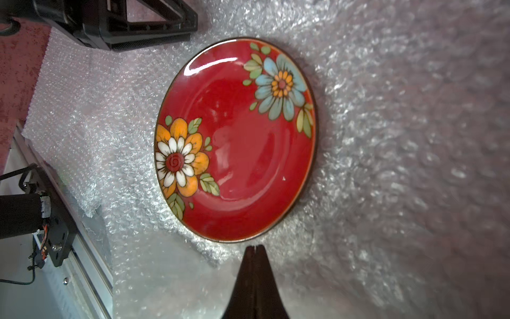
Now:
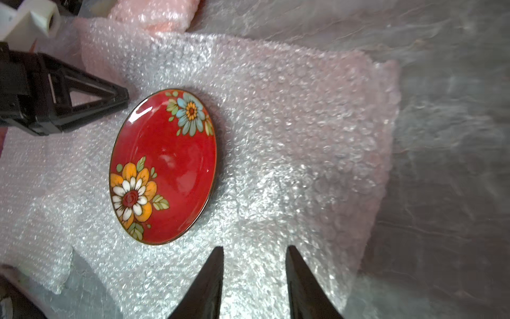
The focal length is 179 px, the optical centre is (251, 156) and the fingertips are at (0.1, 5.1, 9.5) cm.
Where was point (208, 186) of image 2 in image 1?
[283, 203]
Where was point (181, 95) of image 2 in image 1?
[274, 56]
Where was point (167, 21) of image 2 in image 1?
out of view
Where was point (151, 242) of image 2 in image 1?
[190, 228]
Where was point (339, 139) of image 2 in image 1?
out of view
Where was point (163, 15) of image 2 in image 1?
out of view
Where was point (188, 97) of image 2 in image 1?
[284, 63]
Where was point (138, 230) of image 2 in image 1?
[179, 205]
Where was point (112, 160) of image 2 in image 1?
[162, 108]
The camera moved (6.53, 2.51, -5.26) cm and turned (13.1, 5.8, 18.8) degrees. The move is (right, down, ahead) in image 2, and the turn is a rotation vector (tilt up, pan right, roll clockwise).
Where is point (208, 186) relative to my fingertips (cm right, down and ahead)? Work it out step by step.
Same point in image 1: (283, 203)
Lens distortion: small
Without the rotation = (283, 203) rotated by (-13.1, -5.8, -18.8) degrees = (288, 237)
Disparity in x = 288 − 208 = 80 px
Pixels from centre = 288 − 251 = 37 px
Depth = (focal length × move right − pixels from centre × move ahead) / disparity = (179 × 6.53 − 37 × (-5.26)) / 80 = (1168.87 − (-194.62)) / 80 = 1363.49 / 80 = 17.0 cm
Right of the camera ≈ -4.1 cm
Down from the camera ≈ 2.7 cm
Offset = (right, down, depth) − fingertips = (-4.1, 2.7, 17.0) − (0.1, 5.1, 9.5) = (-4.2, -2.4, 7.5) cm
Would closing now pinch that exact spot? no
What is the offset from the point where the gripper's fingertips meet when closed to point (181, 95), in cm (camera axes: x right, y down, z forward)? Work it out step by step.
Same point in image 1: (274, 56)
Lens distortion: small
Without the rotation = (274, 56) rotated by (-13.1, -5.8, -18.8) degrees = (231, 105)
Disparity in x = 231 − 181 = 50 px
Pixels from centre = 231 − 251 = -20 px
Depth = (focal length × move right − pixels from centre × move ahead) / disparity = (179 × 6.53 − (-20) × (-5.26)) / 50 = (1168.87 − 105.2) / 50 = 1063.67 / 50 = 21.3 cm
Right of the camera ≈ -8.3 cm
Down from the camera ≈ -6.7 cm
Offset = (right, down, depth) − fingertips = (-8.3, -6.7, 21.3) − (0.1, 5.1, 9.5) = (-8.4, -11.8, 11.8) cm
Would closing now pinch that exact spot? no
